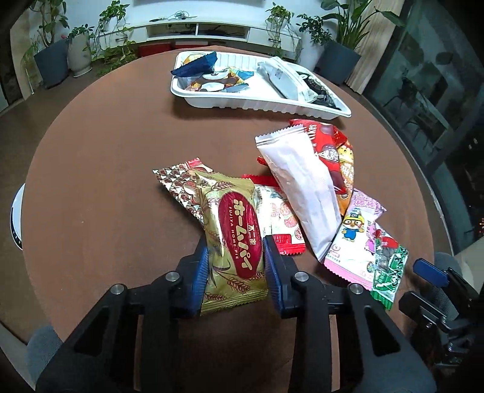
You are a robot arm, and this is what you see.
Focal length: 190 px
(1) Suppose the red-and-white snack packet located at (178, 179) is rotated so it points at the white wrapper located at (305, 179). Does it then point left or right in the camera's view?
a. left
b. right
Solution: b
(2) If the red-and-white snack packet located at (178, 179) had been mistakenly moved to exactly where the white wrapper is, which way would it need to go back in the image, right or left?
a. right
b. left
Solution: b
